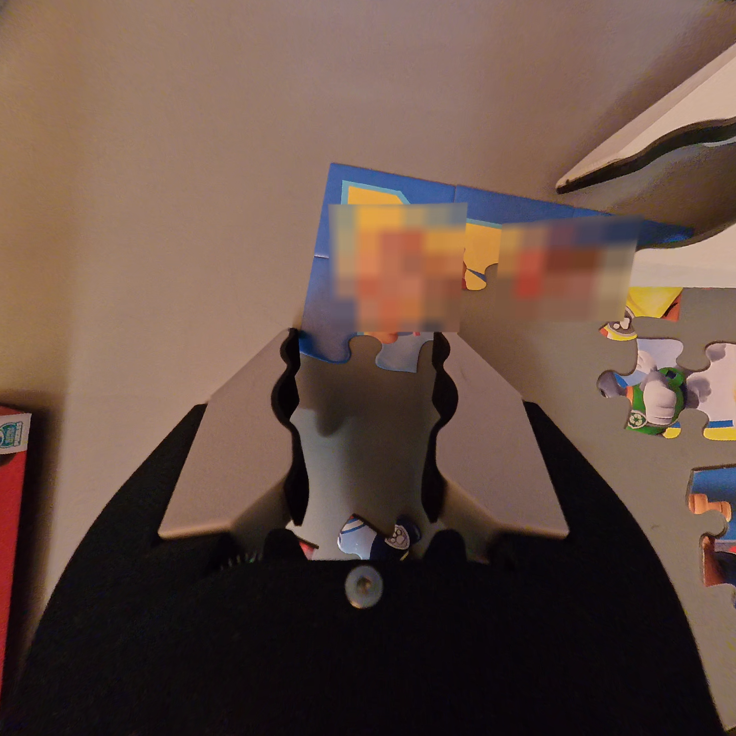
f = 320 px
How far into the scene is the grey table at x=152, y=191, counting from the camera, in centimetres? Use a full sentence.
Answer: From the viewpoint of this photo, the grey table at x=152, y=191 is 14.9 cm away.
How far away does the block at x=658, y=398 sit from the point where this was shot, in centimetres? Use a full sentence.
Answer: The distance from the camera to the block at x=658, y=398 is 15.4 cm.
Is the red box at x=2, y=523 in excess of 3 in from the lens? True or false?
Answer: True
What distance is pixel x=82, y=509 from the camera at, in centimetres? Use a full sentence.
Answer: From the lens, pixel x=82, y=509 is about 15.4 cm away.
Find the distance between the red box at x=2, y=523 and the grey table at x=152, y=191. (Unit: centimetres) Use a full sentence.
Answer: The Euclidean distance from the red box at x=2, y=523 to the grey table at x=152, y=191 measures 15.6 cm.
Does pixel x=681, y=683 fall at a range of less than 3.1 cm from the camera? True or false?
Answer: False
